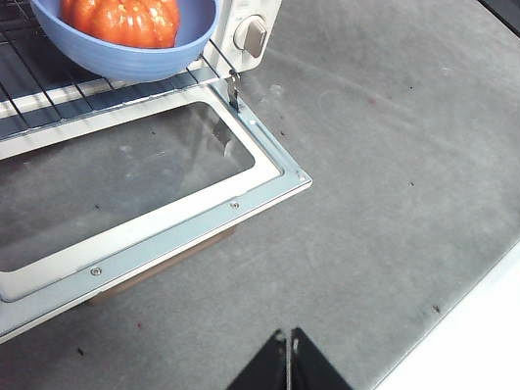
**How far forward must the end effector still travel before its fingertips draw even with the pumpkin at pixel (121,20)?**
about 27.1 centimetres

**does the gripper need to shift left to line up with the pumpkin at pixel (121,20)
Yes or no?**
yes

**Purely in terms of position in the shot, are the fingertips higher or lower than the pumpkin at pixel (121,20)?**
lower

